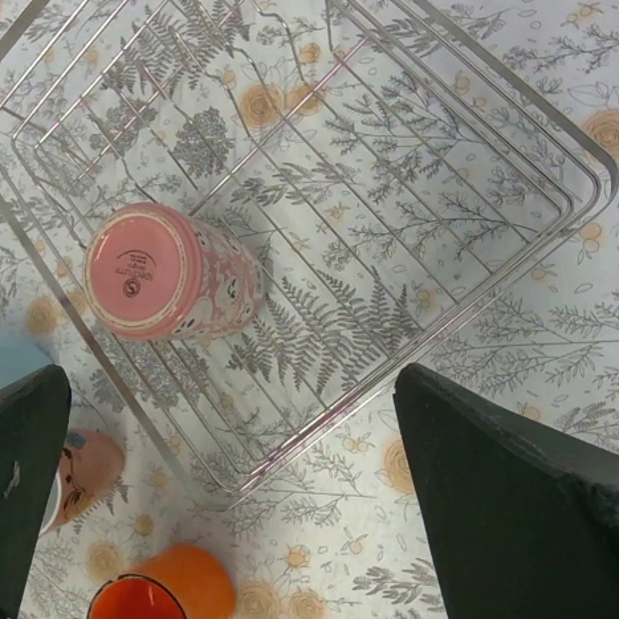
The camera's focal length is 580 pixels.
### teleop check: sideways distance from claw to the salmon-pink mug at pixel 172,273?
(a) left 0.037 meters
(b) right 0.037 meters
a

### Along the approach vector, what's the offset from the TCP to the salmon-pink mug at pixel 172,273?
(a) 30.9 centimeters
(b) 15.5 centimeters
b

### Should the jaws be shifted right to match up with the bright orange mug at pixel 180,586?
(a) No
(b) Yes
a

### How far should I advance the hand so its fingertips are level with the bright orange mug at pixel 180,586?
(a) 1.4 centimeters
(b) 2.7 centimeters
b

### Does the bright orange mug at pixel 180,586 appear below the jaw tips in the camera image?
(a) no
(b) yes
b

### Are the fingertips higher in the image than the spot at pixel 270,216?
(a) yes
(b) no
b

